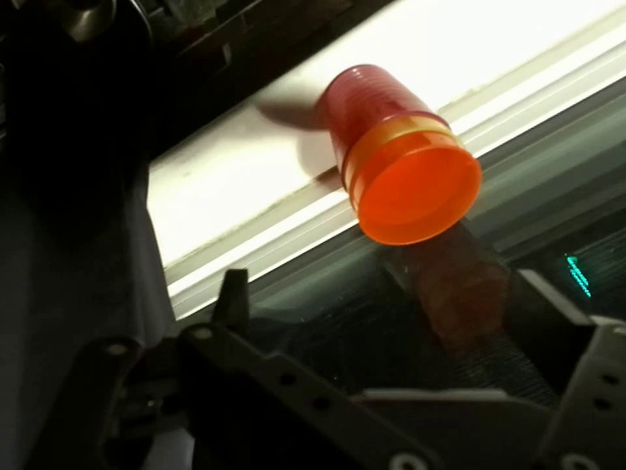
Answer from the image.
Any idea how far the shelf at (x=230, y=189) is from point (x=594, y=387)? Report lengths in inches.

~13.3 inches

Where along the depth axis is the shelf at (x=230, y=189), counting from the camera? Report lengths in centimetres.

~40.1 centimetres

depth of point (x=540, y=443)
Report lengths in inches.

~3.0 inches

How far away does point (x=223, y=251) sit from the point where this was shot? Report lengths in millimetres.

~427 millimetres

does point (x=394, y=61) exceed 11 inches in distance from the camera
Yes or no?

Yes

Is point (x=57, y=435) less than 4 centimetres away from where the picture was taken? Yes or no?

No

